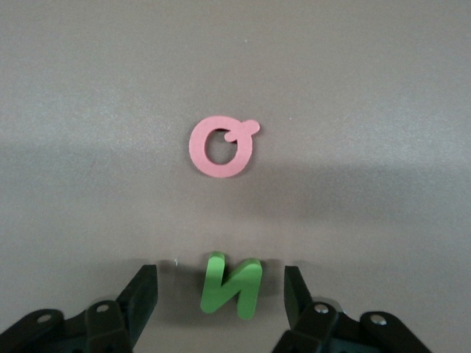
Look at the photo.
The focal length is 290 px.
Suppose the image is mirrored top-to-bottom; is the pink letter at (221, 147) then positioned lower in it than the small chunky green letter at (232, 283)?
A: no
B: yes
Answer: B: yes
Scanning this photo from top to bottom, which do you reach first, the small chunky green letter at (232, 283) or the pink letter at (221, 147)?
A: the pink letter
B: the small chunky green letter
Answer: A: the pink letter
